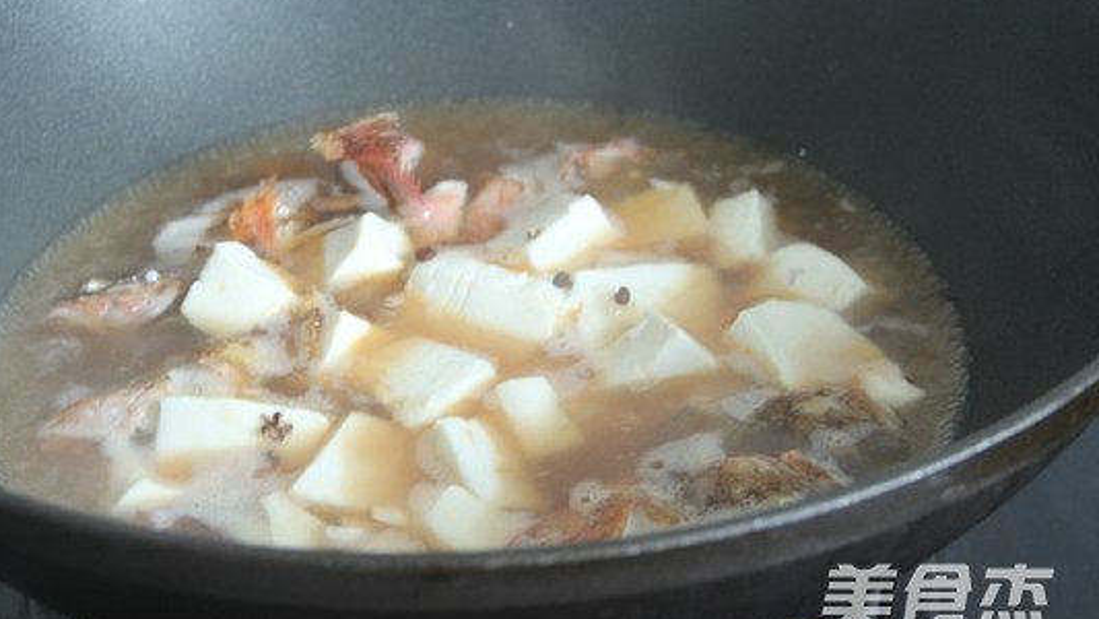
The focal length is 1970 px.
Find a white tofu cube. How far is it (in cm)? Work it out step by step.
Location: (813, 351)
Edge pixels: (730, 324), (922, 393)
Size in the image = √((922 - 730)² + (393 - 324)²) = 204 px
Physical size ≈ 4.4 cm
Distance from the camera = focal length · physical size / size in the image = 1970 · 4.4 / 204 = 42.5 cm
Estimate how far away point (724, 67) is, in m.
0.50
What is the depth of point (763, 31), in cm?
49.3
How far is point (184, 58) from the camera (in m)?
0.49
